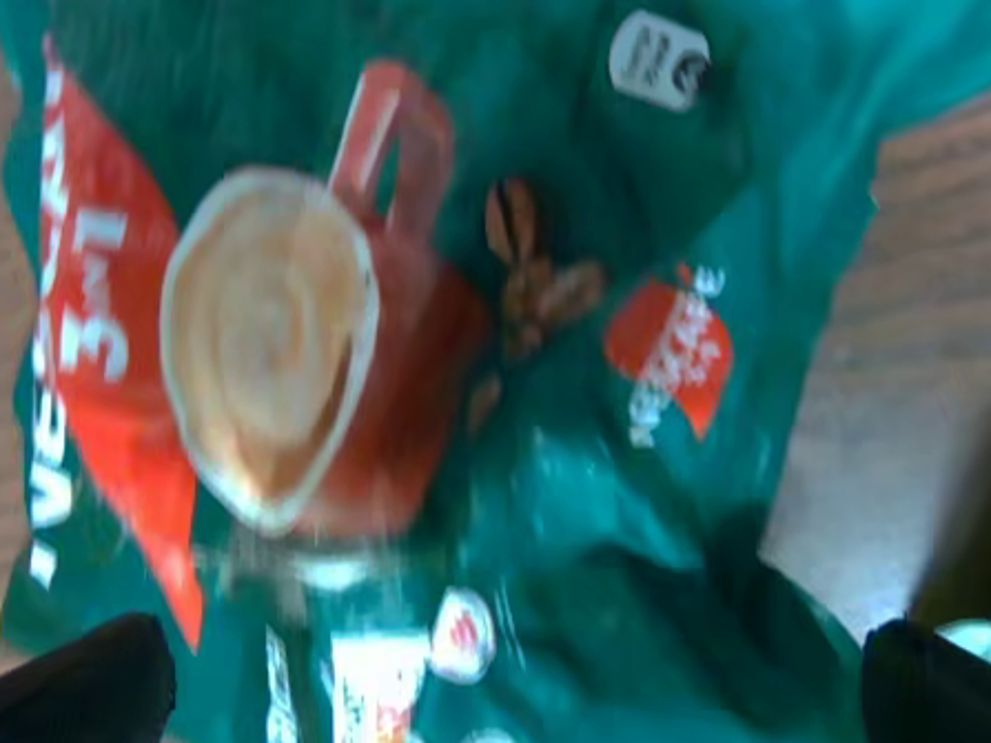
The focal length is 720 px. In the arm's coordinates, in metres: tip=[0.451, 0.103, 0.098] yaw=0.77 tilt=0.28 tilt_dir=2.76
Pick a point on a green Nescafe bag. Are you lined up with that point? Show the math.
Green Nescafe bag: pixel (455, 579)
Spot straight below the gripper: (532, 544)
Offset right in the image ~ -0.013 m
Offset up in the image ~ -0.004 m
Image right, in the arm's axes = (cos(yaw), sin(yaw)) = (cos(0.77), sin(0.77)) = (0.718, 0.696)
Image up, in the arm's axes = (-sin(yaw), cos(yaw)) = (-0.696, 0.718)
Move = offset right * image right + offset up * image up = -0.013 * (0.718, 0.696) + (-0.004) * (-0.696, 0.718) = (-0.007, -0.012) m
New position = tip + move = (0.451, 0.103) + (-0.007, -0.012) = (0.444, 0.091) m
Distance to move = sqrt((-0.007)**2 + (-0.012)**2) = 0.014 m
Lined up (within 0.02 m)? 0.014 < 0.02, so yes
